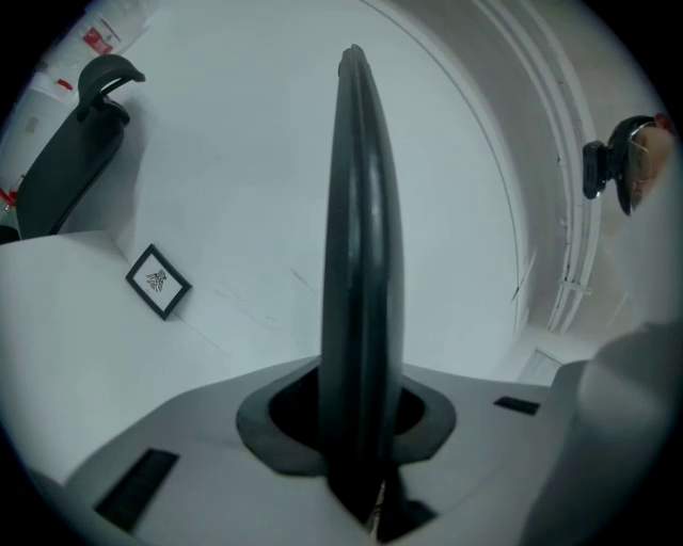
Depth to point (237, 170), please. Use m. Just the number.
0.27
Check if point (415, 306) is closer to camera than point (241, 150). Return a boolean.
false
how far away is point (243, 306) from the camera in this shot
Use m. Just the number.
0.35
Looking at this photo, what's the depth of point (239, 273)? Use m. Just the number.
0.33
